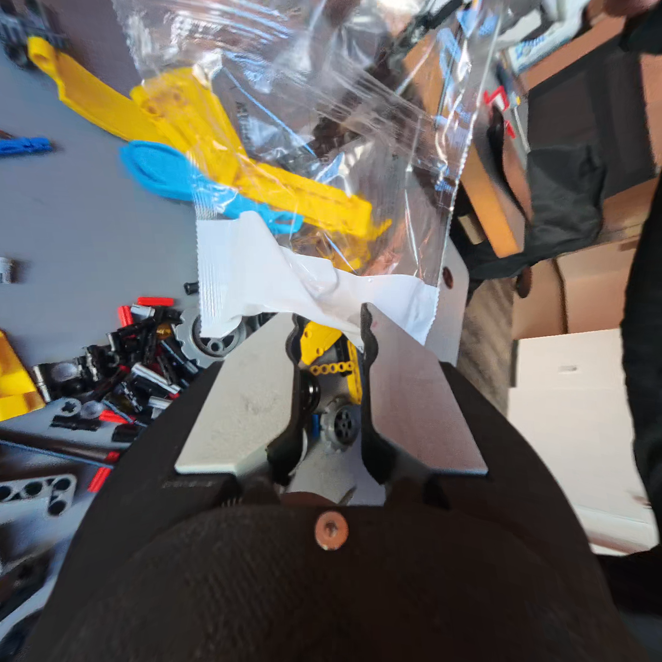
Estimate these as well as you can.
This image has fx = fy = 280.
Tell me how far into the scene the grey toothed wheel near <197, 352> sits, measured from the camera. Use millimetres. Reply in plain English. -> The z-distance from the camera to the grey toothed wheel near <197, 352> is 153 millimetres.
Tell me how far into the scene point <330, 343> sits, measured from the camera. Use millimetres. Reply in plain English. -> The z-distance from the camera to point <330, 343> is 221 millimetres.
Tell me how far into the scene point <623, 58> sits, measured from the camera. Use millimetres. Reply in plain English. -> The z-distance from the camera to point <623, 58> is 776 millimetres.
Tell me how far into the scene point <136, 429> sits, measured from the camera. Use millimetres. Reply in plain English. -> The z-distance from the camera to point <136, 429> is 135 millimetres.
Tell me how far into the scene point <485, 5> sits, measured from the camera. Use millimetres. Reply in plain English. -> The z-distance from the camera to point <485, 5> is 145 millimetres.
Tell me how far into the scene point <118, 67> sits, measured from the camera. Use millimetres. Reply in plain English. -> The z-distance from the camera to point <118, 67> is 159 millimetres.
